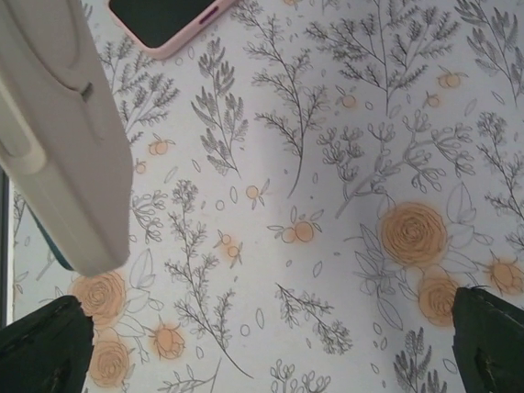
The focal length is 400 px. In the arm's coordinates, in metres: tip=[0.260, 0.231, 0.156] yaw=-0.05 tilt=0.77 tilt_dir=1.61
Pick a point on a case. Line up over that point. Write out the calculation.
Case: at (12, 99)
Going straight down, the gripper lands at: (296, 310)
Gap right in the image ≈ -0.050 m
Gap up in the image ≈ 0.042 m
Image right, in the arm's axes = (cos(yaw), sin(yaw)) = (cos(-0.05), sin(-0.05)) = (0.999, -0.050)
Image up, in the arm's axes = (-sin(yaw), cos(yaw)) = (0.050, 0.999)
Move = gap right × image right + gap up × image up = -0.050 × (0.999, -0.050) + 0.042 × (0.050, 0.999) = (-0.048, 0.044) m
New position = tip + move = (0.260, 0.231) + (-0.048, 0.044) = (0.212, 0.275) m
Length of the move = √((-0.048)² + 0.044²) = 0.065 m
Lined up before the move (within 0.02 m)? 0.065 ≥ 0.02, so no
